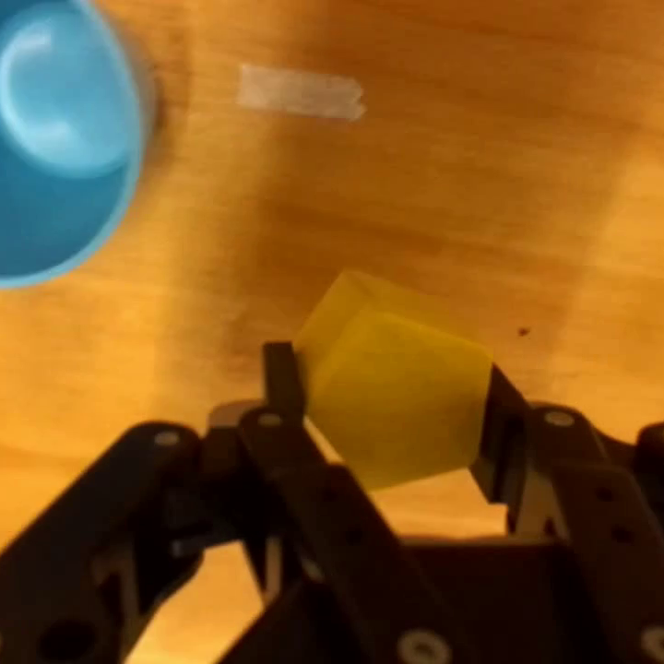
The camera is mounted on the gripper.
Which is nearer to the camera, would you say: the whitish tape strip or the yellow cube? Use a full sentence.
The nearer to the camera, of the whitish tape strip and the yellow cube, is the yellow cube.
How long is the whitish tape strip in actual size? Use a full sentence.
The longest visible dimension of the whitish tape strip is 41 mm.
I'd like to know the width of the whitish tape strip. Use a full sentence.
To fit around the whitish tape strip, the fingers should spread 14 mm.
